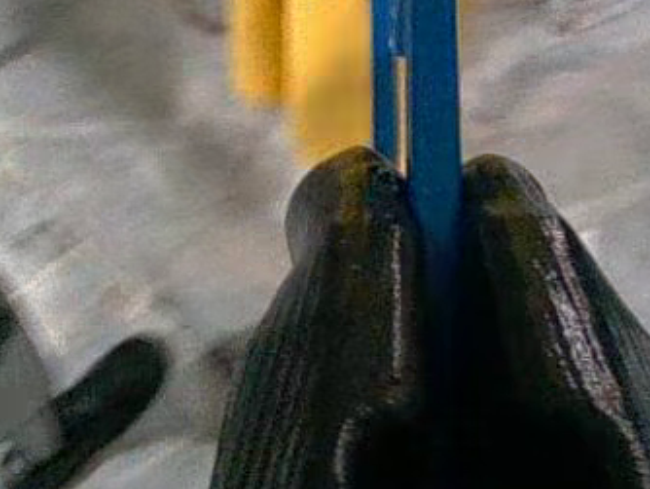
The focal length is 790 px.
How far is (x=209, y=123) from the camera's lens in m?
0.876

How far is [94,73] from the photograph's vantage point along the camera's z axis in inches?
35.74

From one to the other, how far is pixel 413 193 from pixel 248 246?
2.455ft

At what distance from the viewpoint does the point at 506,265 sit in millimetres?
71

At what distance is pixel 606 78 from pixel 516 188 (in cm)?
85.7

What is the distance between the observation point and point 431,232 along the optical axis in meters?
0.080

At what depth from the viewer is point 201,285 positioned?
2.667 ft

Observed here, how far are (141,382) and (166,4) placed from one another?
1.460 feet

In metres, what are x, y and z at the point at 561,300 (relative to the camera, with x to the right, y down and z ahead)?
(0.020, 0.005, 0.067)

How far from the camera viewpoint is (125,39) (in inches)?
36.19

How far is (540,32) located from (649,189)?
221mm

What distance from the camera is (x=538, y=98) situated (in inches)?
33.91

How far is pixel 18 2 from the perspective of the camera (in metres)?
0.945

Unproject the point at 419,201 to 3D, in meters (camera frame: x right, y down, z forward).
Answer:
(0.010, -0.004, 0.080)

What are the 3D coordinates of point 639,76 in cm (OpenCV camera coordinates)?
(35.7, -18.9, 86.2)

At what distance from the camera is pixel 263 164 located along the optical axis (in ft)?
2.801
